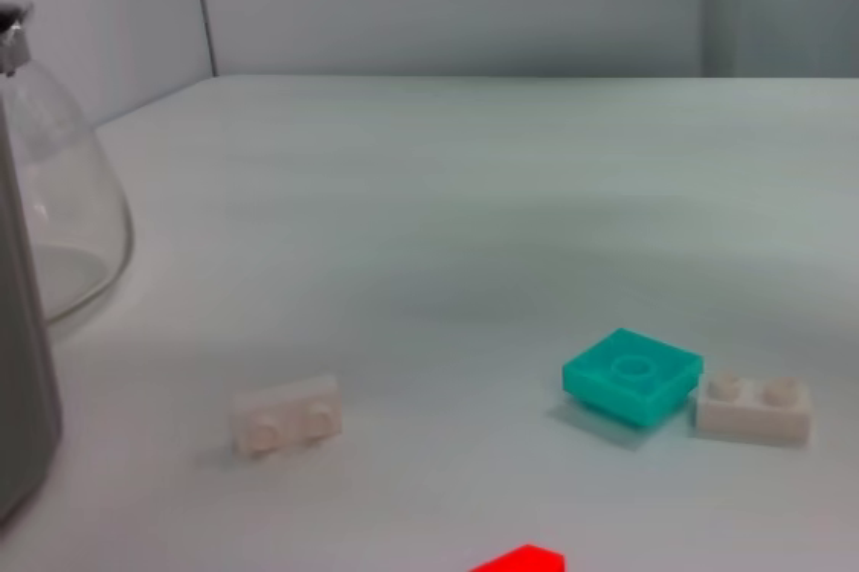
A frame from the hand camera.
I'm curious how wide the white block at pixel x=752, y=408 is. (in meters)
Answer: 0.019 meters
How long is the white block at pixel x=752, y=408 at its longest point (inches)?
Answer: 1.3 inches
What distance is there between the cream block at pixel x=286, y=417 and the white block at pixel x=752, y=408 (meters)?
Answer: 0.135 meters
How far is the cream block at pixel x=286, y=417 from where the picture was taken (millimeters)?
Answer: 275 millimeters
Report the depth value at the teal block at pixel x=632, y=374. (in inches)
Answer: 11.3 inches
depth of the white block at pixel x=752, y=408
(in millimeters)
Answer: 267 millimeters
